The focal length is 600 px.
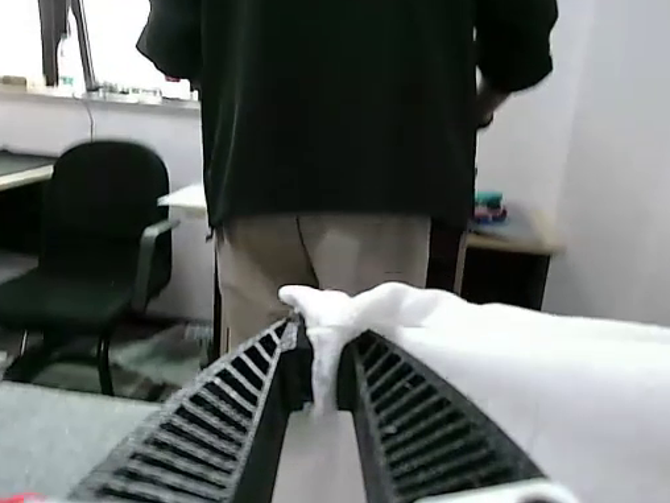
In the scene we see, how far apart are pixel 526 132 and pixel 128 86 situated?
61.98 inches

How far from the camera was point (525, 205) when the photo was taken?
5.903ft

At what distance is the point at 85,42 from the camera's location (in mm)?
2375

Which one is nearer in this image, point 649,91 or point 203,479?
point 203,479

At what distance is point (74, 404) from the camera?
75.8 cm

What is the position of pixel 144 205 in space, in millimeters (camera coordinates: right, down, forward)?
(-614, -149, 1944)

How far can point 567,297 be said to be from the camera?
69.42 inches

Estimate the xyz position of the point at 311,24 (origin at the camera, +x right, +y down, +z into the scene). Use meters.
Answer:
(-0.026, -0.258, 0.673)

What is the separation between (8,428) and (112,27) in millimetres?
2056

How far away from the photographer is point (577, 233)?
1.687 m

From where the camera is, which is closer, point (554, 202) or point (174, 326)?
point (554, 202)

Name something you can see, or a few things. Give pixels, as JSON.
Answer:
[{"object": "plain white cloth shirt", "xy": [599, 416]}]

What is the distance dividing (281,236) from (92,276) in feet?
4.357

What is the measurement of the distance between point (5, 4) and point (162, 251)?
4.681 feet

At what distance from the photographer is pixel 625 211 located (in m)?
1.464

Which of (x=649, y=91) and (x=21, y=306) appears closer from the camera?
(x=649, y=91)

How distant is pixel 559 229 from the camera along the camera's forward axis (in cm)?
176.9

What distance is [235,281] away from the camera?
32.22 inches
